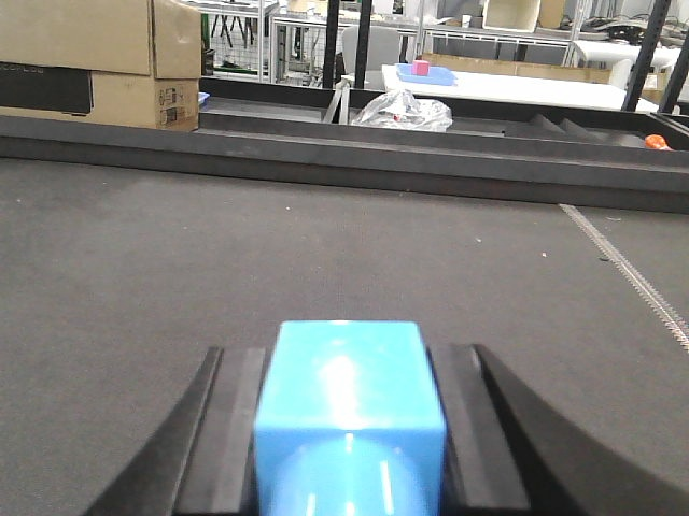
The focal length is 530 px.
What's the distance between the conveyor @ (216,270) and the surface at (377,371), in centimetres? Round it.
61 cm
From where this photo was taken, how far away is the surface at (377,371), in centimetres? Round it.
9 cm
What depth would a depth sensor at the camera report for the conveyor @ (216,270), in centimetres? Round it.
68 cm
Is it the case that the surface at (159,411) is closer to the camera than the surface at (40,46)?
yep
